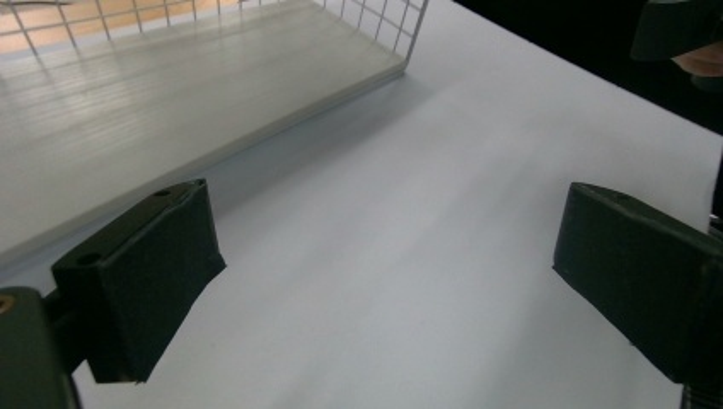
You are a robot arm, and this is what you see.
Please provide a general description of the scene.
Two dark gripper jaws stand apart above a plain, pale surface. Behind them, at the upper left, lies a light-coloured board bordered by a white wire grid, with a tan surface visible beyond it. The upper right corner is very dark.
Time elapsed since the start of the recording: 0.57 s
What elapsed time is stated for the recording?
0.57 s
In terms of distance to the camera, which is greater: the pale board located at <128, 103> or the spot at <660, 121>?
The spot at <660, 121>
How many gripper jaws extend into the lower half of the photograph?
Two gripper jaws extend into the lower half of the photograph.
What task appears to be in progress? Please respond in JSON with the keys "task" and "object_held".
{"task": "unclear; the gripper is open above a pale surface", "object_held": null}
Estimate depth: the spot at <79, 77>.
10.3 inches
